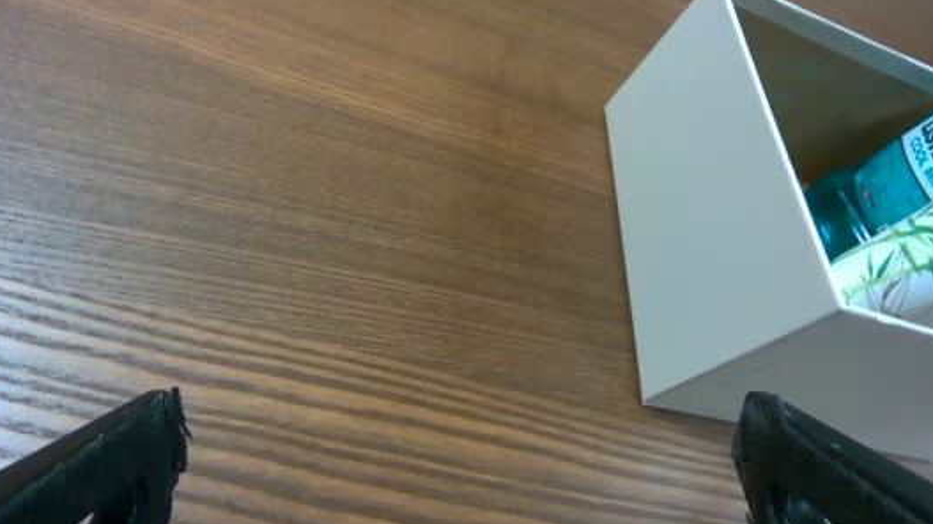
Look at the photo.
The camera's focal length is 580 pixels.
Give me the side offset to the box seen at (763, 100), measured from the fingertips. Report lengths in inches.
5 inches right
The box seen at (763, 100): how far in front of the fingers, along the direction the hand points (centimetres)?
About 15 centimetres
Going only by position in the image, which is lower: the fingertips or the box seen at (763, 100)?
The fingertips
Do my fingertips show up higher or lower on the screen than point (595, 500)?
Higher
